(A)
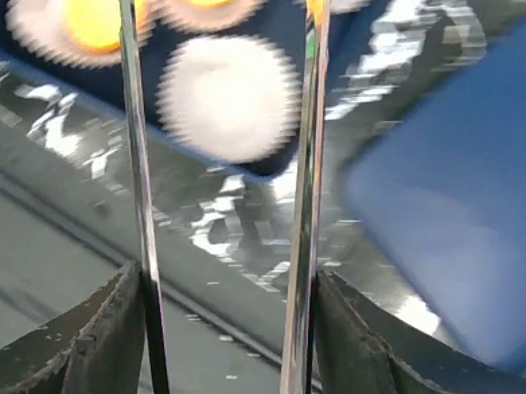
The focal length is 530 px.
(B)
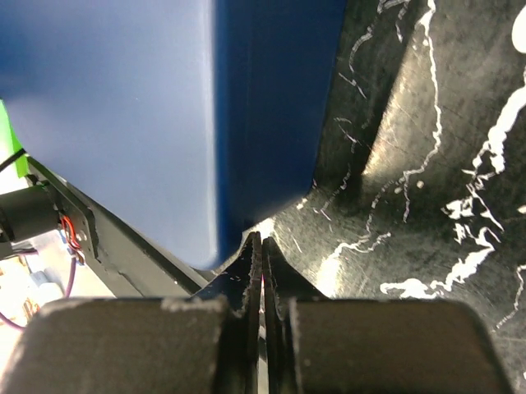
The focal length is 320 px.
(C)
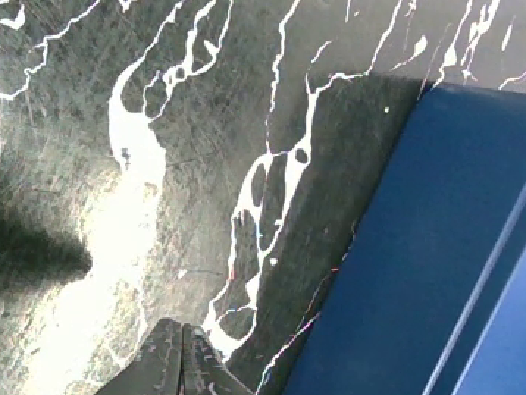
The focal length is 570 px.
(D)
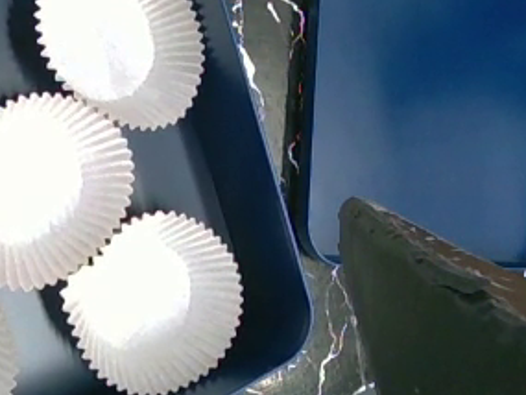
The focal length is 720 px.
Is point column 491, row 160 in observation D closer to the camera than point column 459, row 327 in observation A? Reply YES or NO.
NO
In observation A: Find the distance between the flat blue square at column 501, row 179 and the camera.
35.0 centimetres
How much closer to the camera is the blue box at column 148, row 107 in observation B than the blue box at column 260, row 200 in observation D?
20.4 centimetres
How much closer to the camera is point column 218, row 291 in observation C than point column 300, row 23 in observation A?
13.8 centimetres
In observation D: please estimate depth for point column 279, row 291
31.8 centimetres
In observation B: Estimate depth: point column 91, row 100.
12.3 centimetres
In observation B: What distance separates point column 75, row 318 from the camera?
3.3 centimetres
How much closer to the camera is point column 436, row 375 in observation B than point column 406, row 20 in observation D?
37.0 centimetres
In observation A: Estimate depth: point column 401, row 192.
34.7 centimetres
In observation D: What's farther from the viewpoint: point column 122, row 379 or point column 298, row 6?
point column 298, row 6
